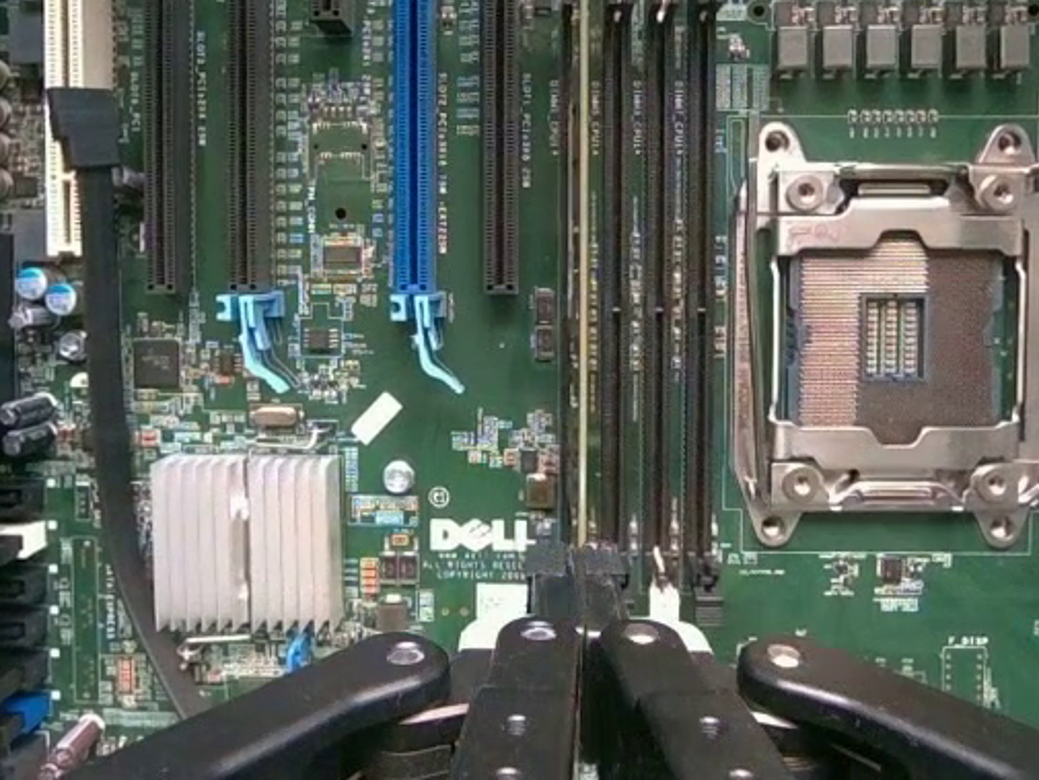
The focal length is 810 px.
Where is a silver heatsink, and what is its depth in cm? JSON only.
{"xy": [245, 540], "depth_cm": 19.6}
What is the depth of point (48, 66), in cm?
18.6
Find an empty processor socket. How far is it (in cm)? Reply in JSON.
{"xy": [893, 332], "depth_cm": 19.5}
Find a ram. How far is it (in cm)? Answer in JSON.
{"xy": [579, 247], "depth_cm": 19.3}
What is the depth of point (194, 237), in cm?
20.2
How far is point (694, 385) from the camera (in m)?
0.20
